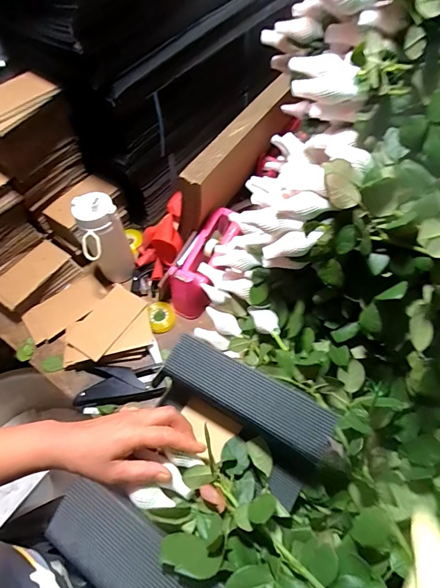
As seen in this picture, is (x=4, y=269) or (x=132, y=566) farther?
(x=4, y=269)

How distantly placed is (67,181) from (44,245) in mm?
142

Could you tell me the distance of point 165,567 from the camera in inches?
13.61

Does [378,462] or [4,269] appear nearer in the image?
[378,462]

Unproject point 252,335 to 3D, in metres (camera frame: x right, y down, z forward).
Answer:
(0.050, 0.066, 0.566)

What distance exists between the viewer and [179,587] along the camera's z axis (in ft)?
1.14

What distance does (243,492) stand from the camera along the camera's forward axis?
421 mm

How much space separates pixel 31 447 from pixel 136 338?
0.894 feet

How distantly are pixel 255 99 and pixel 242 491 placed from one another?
0.67 meters

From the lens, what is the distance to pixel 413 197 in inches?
15.83

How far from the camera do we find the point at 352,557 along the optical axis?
0.36 meters

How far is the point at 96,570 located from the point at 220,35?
819mm

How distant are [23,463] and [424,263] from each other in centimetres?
48.5

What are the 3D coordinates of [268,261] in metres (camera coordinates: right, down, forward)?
(0.065, -0.044, 0.484)

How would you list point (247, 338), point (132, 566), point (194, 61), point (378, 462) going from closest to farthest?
point (132, 566) → point (378, 462) → point (247, 338) → point (194, 61)

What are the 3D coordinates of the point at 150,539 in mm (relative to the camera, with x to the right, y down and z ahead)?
(-71, 251, 371)

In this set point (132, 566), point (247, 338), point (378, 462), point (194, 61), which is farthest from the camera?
point (194, 61)

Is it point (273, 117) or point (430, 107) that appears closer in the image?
point (430, 107)

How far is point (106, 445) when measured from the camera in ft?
1.30

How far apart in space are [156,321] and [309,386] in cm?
33.5

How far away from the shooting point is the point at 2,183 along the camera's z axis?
0.61 meters

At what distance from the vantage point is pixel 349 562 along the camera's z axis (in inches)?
14.13

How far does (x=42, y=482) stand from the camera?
1.796ft
